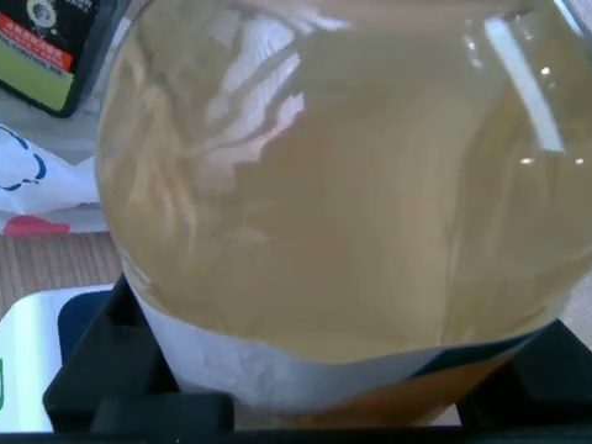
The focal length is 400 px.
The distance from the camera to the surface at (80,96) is 239 mm.
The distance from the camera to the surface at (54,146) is 225 mm.
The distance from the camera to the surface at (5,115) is 215 mm.
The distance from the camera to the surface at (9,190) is 146 mm.
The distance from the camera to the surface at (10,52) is 216 mm.
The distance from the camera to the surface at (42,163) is 138 mm.
